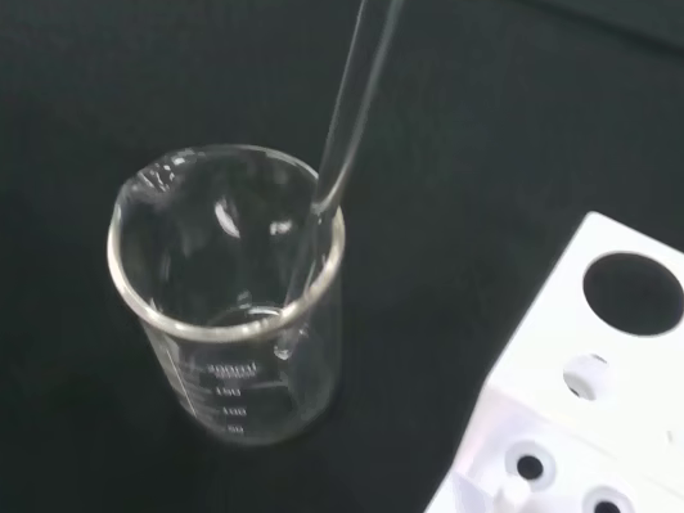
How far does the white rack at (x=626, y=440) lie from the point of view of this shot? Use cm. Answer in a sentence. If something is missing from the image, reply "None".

The estimated depth of the white rack at (x=626, y=440) from the camera is 20.8 cm.

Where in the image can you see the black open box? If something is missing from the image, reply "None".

None

